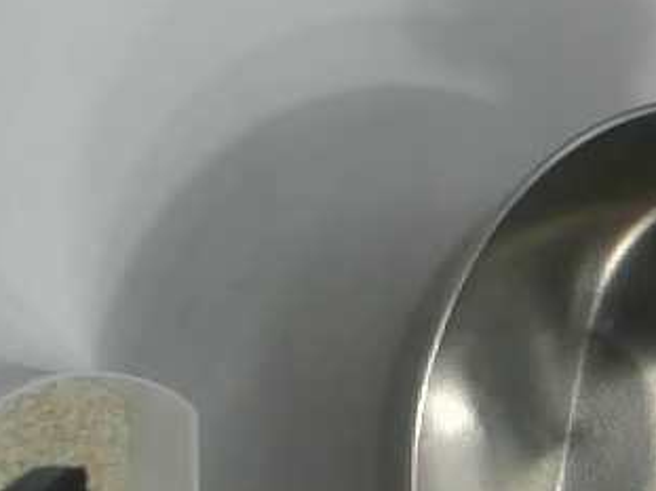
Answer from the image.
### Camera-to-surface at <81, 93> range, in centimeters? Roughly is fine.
35

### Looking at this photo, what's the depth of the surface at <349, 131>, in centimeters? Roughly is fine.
39

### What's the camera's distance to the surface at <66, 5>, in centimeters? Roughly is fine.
35

